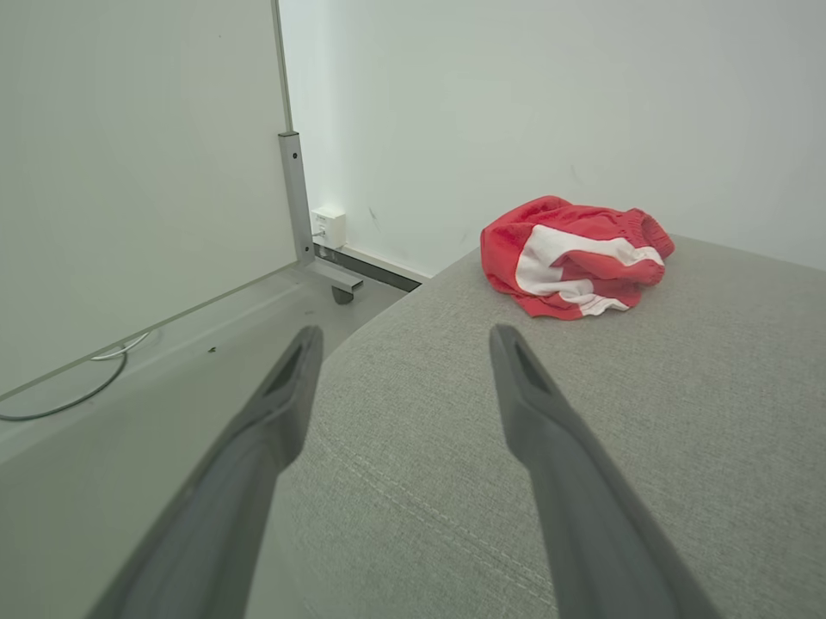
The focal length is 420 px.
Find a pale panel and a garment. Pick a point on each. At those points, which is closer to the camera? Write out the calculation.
Pale panel: at (40, 189), depth ≈ 61.0 cm
Garment: at (574, 256), depth ≈ 32.6 cm
Comparison: 32.6 < 61.0
Closer to the camera: garment
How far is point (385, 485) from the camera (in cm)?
25.5
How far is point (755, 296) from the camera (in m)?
0.358
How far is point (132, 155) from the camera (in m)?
0.691
